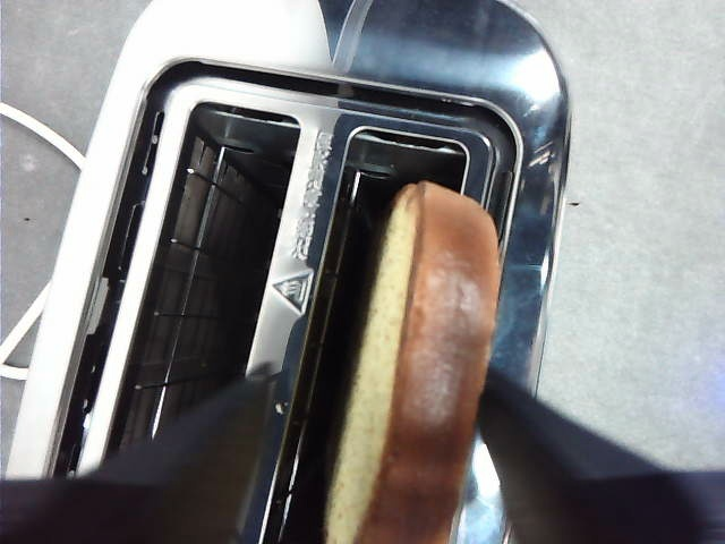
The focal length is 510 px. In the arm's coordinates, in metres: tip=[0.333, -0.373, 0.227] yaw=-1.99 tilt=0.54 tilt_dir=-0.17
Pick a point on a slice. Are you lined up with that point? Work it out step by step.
Slice: at (419, 376)
Going straight down, the gripper lands at: (375, 396)
Error right in the image ≈ 0.012 m
Error up in the image ≈ 0.005 m
Image right, in the arm's axes = (cos(yaw), sin(yaw)) = (cos(-1.99), sin(-1.99)) = (-0.407, -0.913)
Image up, in the arm's axes = (-sin(yaw), cos(yaw)) = (0.913, -0.407)
Move = error right × image right + error up × image up = 0.012 × (-0.407, -0.913) + 0.005 × (0.913, -0.407) = (0.000, -0.013) m
Goal = tip + move = (0.333, -0.373) + (0.000, -0.013) = (0.333, -0.386) m
Distance to move = √(0.000² + (-0.013)²) = 0.013 m
Lined up (within 0.02 m)? 0.013 < 0.02, so yes
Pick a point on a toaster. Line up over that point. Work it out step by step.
Toaster: at (263, 129)
Going straight down, the gripper lands at: (375, 396)
Error right in the image ≈ -0.043 m
Error up in the image ≈ 0.086 m
Image right, in the arm's axes = (cos(yaw), sin(yaw)) = (cos(-1.99), sin(-1.99)) = (-0.407, -0.913)
Image up, in the arm's axes = (-sin(yaw), cos(yaw)) = (0.913, -0.407)
Move = error right × image right + error up × image up = -0.043 × (-0.407, -0.913) + 0.086 × (0.913, -0.407) = (0.096, 0.004) m
Goal = tip + move = (0.333, -0.373) + (0.096, 0.004) = (0.429, -0.369) m
Distance to move = √(0.096² + 0.004²) = 0.096 m
Lined up before moving (within 0.02 m)? 0.096 ≥ 0.02, so no
